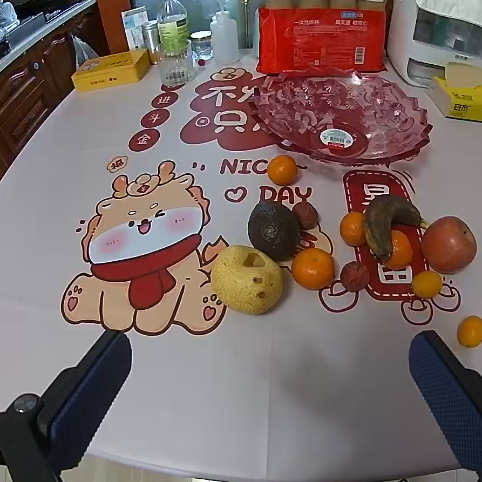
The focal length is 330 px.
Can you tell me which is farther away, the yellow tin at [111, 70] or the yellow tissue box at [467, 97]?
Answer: It would be the yellow tin.
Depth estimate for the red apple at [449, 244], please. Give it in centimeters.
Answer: The camera is 33.3 centimeters from the red apple at [449, 244].
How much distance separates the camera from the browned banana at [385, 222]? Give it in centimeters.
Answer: About 33.8 centimeters from the camera.
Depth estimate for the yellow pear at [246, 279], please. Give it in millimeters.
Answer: 303 millimeters or so.
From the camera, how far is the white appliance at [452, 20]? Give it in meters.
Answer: Maybe 0.493 meters.
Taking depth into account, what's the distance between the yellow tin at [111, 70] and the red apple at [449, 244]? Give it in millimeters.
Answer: I'd say 758 millimeters.
